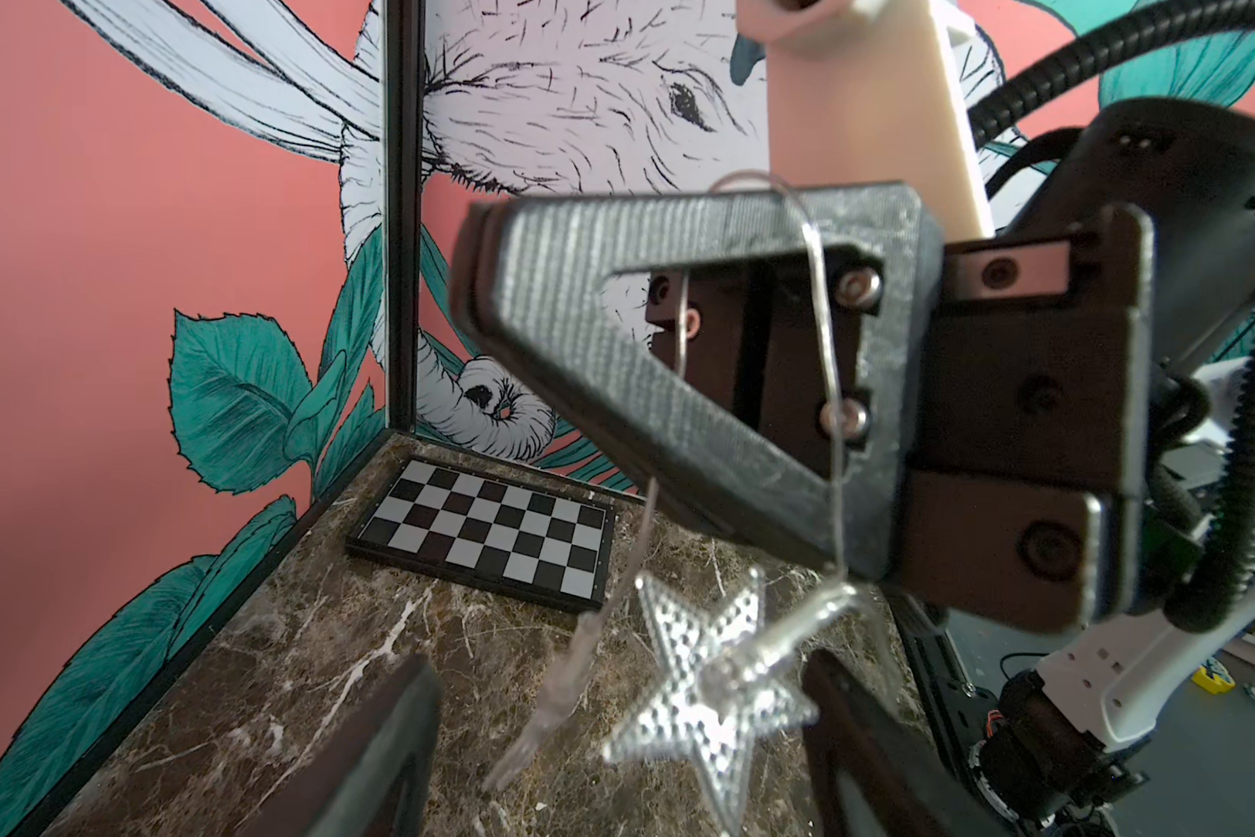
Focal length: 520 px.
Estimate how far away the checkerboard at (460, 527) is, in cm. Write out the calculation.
Physical size ≈ 27.1 cm
Edge pixels: (376, 507), (607, 562)
Size in pixels = √((607 - 376)² + (562 - 507)²) = 237 px
Depth = focal length × physical size / size in pixels = 520 × 27.1 / 237 = 59.5 cm
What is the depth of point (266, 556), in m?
0.568
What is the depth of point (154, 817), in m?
0.367
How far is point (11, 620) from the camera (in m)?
0.337
